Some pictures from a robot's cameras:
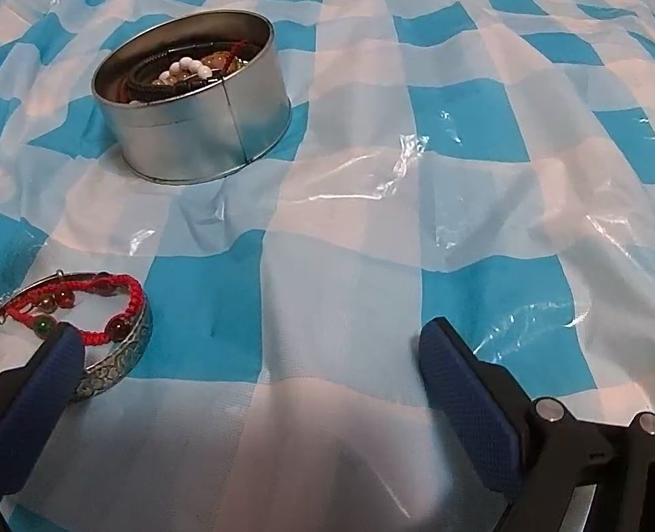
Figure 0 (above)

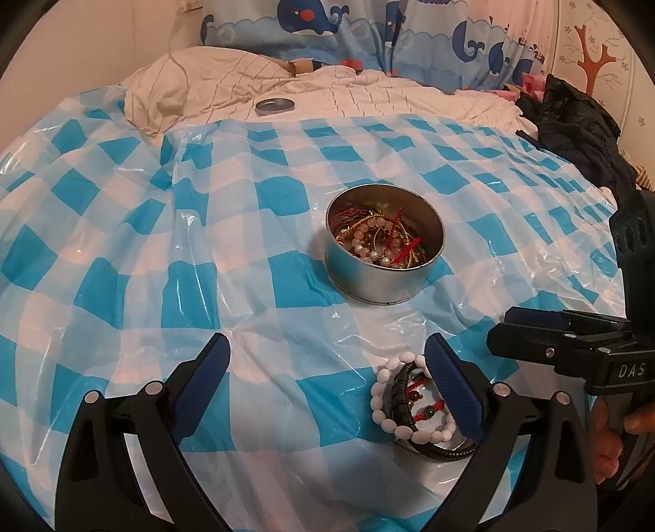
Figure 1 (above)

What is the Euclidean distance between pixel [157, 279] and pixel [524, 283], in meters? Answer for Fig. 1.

0.356

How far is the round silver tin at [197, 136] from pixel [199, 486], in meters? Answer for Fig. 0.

0.140

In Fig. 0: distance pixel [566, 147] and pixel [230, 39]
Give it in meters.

0.195

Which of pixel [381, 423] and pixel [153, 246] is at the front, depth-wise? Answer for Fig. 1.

pixel [381, 423]

